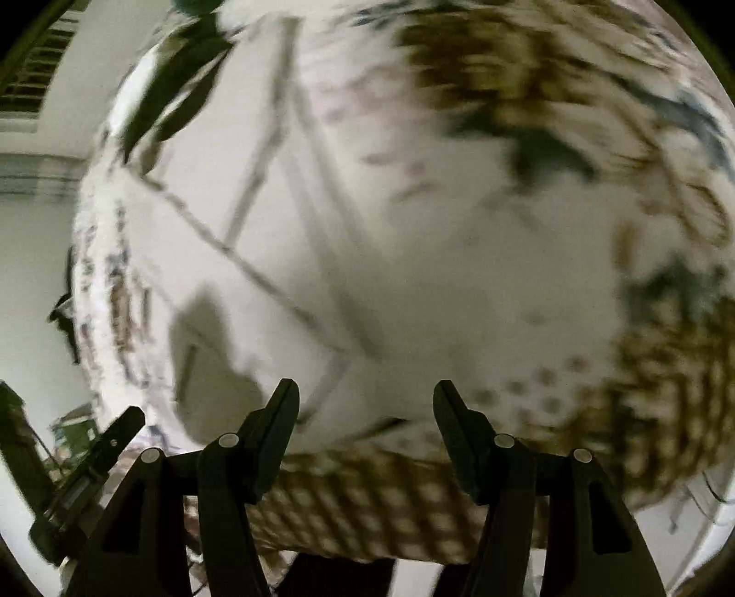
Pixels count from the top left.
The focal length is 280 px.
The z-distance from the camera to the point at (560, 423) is 0.125 m.
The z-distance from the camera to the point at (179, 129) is 0.235 m.
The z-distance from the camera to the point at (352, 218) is 0.161 m.
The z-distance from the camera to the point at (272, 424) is 0.087 m.
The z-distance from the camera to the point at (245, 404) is 0.208 m.
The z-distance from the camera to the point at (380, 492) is 0.168 m.
